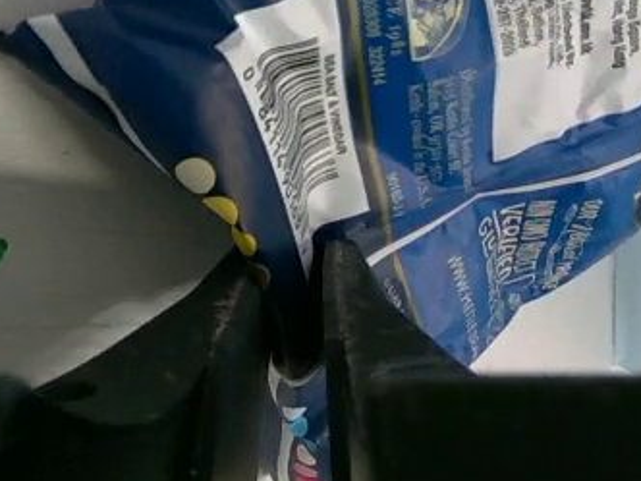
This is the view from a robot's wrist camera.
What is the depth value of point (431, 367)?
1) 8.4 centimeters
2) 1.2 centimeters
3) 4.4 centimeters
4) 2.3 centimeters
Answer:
1
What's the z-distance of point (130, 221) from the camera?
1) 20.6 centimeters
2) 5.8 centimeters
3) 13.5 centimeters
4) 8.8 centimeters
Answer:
3
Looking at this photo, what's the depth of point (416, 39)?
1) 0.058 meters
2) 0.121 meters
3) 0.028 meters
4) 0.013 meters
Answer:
2
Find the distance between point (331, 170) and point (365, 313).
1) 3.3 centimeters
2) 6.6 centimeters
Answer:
1
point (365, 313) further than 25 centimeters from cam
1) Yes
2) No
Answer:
2
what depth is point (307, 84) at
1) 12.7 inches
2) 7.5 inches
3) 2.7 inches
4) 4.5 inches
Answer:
4
